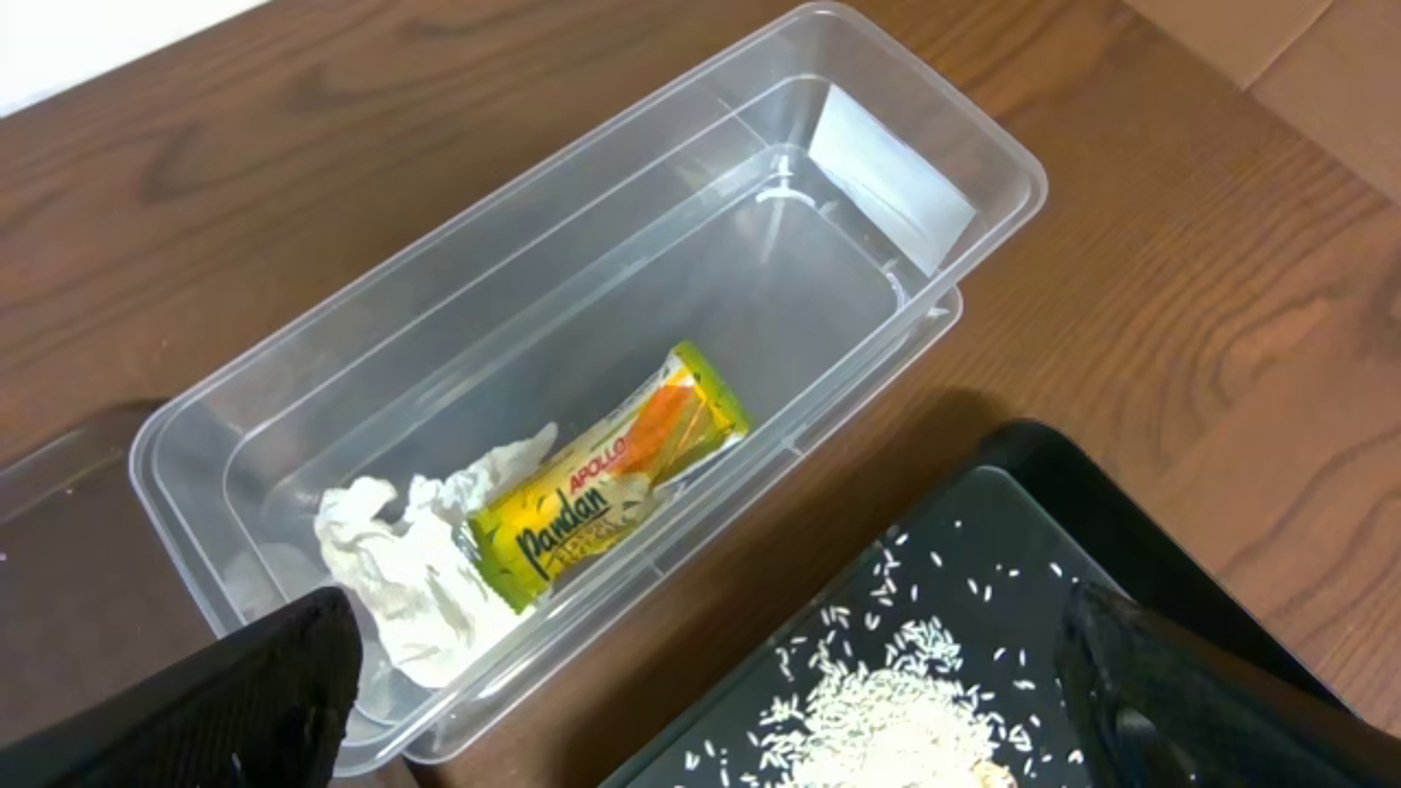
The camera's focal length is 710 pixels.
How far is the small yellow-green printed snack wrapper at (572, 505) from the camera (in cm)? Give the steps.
True span: about 13.3 cm
Opposite edges: (484, 578), (723, 382)
Span in the image = sqrt((723 - 484)^2 + (578 - 382)^2) = 309 px
Depth = focal length * true span / span in the image = 710 * 13.3 / 309 = 30.6 cm
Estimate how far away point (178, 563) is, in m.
0.21
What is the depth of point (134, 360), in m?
0.34
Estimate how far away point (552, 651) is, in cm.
29.5
